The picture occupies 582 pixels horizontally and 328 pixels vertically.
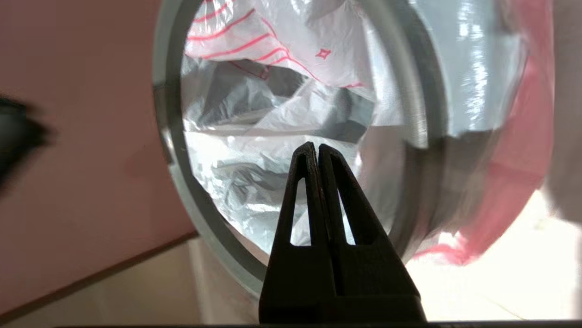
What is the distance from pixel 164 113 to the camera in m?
0.27

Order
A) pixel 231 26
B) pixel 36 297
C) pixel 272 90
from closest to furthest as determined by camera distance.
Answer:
pixel 231 26 → pixel 272 90 → pixel 36 297

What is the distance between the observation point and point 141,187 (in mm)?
646

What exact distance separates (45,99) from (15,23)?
11.1cm

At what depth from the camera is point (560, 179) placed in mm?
304

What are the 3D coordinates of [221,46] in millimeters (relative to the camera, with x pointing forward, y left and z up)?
(251, 59, 100)

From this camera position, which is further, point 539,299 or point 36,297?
point 36,297

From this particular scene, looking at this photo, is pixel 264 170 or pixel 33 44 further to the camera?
pixel 33 44

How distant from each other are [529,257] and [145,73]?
67.4 centimetres

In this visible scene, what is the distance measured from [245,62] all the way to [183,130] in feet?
0.28

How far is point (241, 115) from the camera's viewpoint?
30.0 cm

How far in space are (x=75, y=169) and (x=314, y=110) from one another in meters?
0.48

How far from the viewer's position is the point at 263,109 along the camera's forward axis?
0.31 metres

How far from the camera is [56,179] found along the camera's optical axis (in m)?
0.52

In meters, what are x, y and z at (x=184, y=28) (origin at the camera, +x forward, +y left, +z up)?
(0.239, 0.086, 0.109)

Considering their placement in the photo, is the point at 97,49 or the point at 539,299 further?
the point at 97,49

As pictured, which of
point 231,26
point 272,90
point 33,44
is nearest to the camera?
point 231,26

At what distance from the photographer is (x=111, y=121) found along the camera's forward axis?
22.09 inches

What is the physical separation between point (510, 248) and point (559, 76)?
197mm

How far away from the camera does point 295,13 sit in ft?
0.70

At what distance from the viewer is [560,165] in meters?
0.30

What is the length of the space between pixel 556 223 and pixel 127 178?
69.7 centimetres

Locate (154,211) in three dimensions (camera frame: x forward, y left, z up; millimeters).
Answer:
(690, 317, -111)
